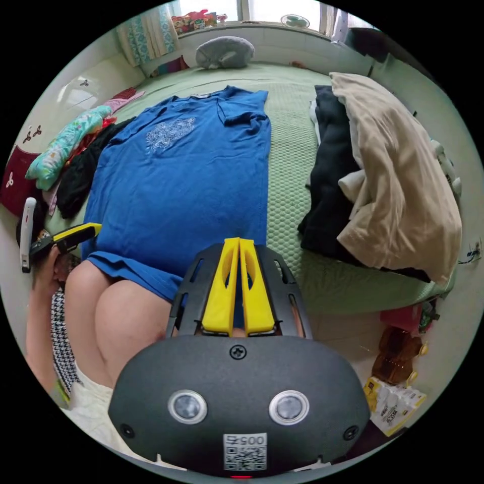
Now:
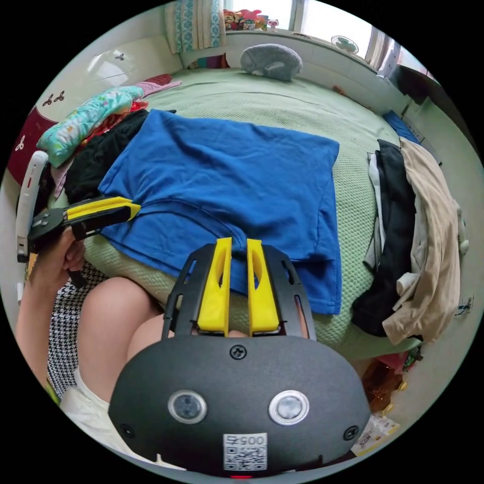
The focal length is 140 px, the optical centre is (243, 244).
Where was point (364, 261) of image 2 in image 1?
[307, 186]
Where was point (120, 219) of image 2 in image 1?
moved
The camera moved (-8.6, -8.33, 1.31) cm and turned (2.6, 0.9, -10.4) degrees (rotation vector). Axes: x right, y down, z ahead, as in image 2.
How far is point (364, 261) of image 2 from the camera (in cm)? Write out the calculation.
Same point in image 1: (307, 186)
Lens distortion: too large to triangulate
Estimated depth ≈ 16.8 cm
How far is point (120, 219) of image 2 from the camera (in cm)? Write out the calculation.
Same point in image 1: it moved, so can't triangulate
Estimated depth ≈ 16.4 cm
